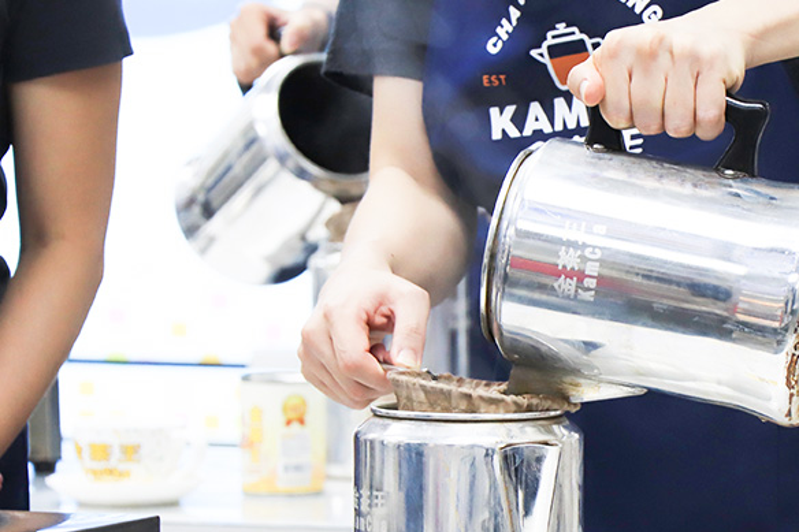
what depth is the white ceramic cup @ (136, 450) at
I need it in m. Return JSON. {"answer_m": 2.22}
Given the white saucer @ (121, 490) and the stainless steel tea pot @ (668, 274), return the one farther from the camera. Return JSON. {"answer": "white saucer"}
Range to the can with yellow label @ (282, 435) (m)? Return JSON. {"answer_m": 2.25}
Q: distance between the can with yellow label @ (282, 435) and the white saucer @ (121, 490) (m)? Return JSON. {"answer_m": 0.16}
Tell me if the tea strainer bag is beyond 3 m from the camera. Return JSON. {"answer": false}
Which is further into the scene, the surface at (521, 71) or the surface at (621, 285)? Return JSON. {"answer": "surface at (521, 71)"}
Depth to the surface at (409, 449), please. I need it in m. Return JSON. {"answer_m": 1.27}
